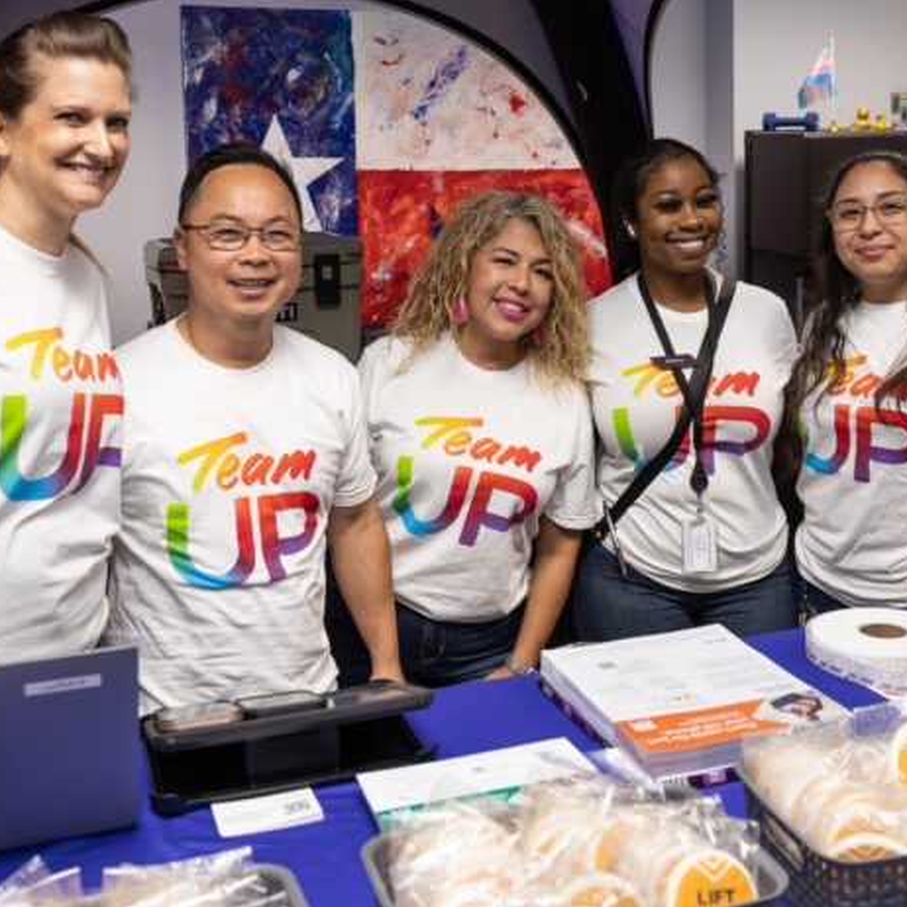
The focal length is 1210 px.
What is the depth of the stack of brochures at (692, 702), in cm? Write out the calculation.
Edge pixels: (540, 664), (844, 712)
True size ≈ 37.5 cm
Apparent size = sqrt((844 - 540)^2 + (712 - 664)^2) = 308 px
Depth = focal length * true size / apparent size = 1210 * 37.5 / 308 = 147.3 cm
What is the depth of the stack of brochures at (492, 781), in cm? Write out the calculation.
Edge pixels: (365, 802), (578, 749)
True size ≈ 23.9 cm
Apparent size = sqrt((578 - 365)^2 + (802 - 749)^2) = 219 px
Depth = focal length * true size / apparent size = 1210 * 23.9 / 219 = 132.1 cm
